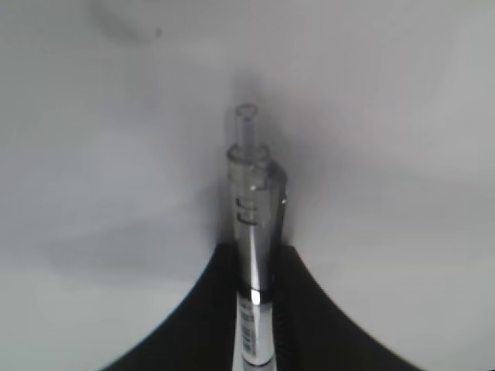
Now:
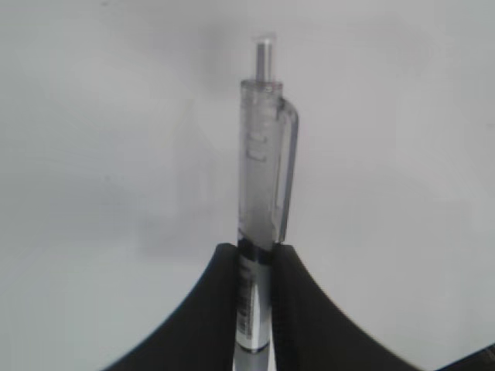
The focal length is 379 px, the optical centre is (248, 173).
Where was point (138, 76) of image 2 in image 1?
out of view
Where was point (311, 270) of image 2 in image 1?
[425, 235]
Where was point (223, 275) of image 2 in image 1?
on the gripper
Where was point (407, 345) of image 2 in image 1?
[489, 334]
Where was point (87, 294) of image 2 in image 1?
[89, 221]
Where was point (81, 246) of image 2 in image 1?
[90, 144]
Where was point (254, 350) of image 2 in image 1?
moved
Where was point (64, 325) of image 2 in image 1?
[47, 258]
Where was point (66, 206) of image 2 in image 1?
[70, 65]
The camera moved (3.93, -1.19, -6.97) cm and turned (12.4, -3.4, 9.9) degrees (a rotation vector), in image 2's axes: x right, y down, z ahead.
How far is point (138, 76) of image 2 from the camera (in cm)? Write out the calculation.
Match in image 1: out of view, so can't triangulate
Depth by eye ≈ 14.0 cm
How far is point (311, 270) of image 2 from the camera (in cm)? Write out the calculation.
Match in image 1: (425, 235)
Lens distortion: small
Without the rotation = (425, 235) rotated by (-12.4, 3.4, -9.9) degrees = (480, 290)
Disparity in x = 480 - 311 = 169 px
Pixels from centre = 480 - 248 = 232 px
Depth = (focal length * move right - pixels from centre * move ahead) / disparity = (379 * 3.93 - 232 * (-6.97)) / 169 = (1489.47 - (-1617.04)) / 169 = 3106.51 / 169 = 18.4 cm
